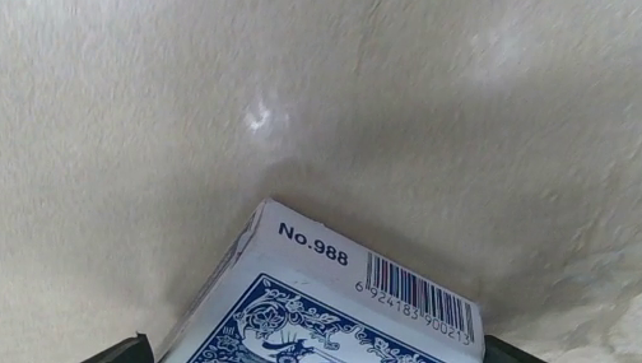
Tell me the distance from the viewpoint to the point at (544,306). 14.5 cm
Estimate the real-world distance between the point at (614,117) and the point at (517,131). 1.9 cm
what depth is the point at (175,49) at 11.3 cm
